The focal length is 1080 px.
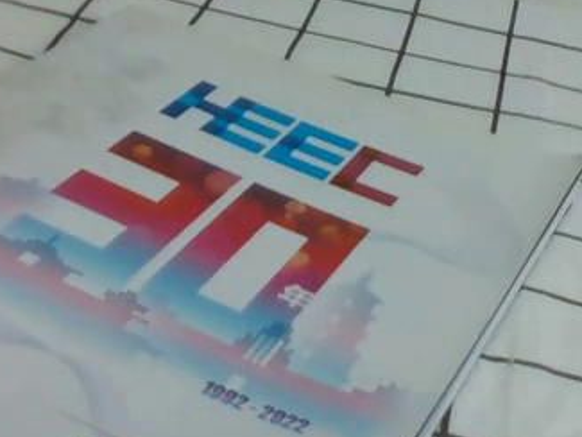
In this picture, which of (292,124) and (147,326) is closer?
(147,326)

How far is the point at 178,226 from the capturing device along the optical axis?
1.179ft

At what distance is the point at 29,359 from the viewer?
30.3 centimetres

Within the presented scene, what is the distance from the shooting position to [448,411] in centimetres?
31.4

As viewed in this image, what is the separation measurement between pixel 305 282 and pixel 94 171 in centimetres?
8.7

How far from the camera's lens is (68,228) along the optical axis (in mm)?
351

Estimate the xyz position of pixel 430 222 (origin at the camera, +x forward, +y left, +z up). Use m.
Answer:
(0.381, -0.049, -0.002)

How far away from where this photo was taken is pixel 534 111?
47.3 centimetres

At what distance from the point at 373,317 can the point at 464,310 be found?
0.03 meters

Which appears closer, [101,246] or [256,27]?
[101,246]

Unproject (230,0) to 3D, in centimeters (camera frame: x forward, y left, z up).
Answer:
(52.5, 2.9, 10.2)

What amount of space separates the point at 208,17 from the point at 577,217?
201mm

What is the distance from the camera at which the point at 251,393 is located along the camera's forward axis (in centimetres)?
30.3

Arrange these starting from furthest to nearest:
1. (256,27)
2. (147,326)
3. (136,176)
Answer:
(256,27), (136,176), (147,326)

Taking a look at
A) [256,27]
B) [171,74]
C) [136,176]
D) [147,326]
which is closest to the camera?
[147,326]

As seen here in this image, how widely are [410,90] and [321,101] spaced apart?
5.7 centimetres

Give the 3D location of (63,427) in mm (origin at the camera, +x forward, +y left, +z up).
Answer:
(285, 60, -55)

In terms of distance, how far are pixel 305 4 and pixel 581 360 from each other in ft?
0.83

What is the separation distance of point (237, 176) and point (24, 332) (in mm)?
107

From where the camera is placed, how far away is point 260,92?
0.44 m

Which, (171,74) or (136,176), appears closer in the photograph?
(136,176)

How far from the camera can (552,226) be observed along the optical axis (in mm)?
395

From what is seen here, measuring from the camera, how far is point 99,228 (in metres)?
0.35
